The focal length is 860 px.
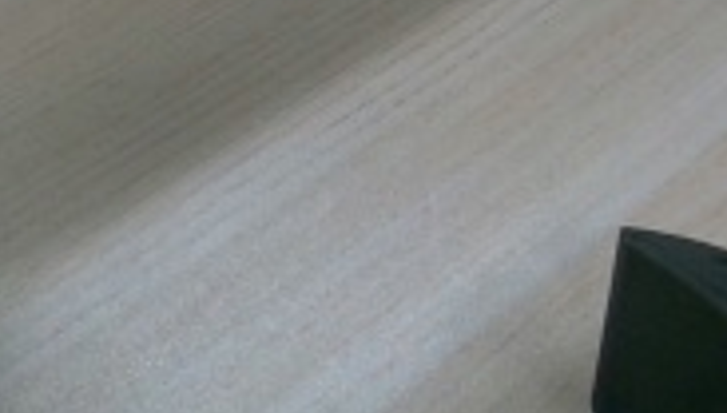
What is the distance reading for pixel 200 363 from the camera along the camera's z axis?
10.4 cm

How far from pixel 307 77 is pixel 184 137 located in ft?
0.070

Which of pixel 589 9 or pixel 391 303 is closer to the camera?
pixel 391 303

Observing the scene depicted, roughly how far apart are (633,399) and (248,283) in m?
0.047

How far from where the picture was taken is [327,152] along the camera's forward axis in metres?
0.124

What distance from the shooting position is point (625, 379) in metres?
0.092

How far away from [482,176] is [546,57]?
2.5 cm

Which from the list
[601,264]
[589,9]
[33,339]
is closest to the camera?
[33,339]

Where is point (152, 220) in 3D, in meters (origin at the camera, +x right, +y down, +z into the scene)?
(-0.028, 0.002, 0.113)

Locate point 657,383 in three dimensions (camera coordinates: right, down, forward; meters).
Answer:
(0.027, 0.017, 0.088)

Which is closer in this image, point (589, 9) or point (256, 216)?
point (256, 216)

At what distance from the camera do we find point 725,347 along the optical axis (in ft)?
0.261

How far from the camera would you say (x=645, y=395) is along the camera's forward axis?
89 millimetres

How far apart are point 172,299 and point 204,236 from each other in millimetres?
10

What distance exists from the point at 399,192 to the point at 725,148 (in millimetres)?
49

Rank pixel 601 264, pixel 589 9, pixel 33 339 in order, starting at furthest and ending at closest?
pixel 589 9 → pixel 601 264 → pixel 33 339

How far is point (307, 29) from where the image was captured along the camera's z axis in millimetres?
134

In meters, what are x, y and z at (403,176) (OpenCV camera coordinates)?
(0.005, -0.004, 0.124)

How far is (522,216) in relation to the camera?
4.89 inches

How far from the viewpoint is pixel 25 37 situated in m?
0.124

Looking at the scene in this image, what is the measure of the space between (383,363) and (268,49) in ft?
0.169

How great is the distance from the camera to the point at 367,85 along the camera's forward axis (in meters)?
0.131
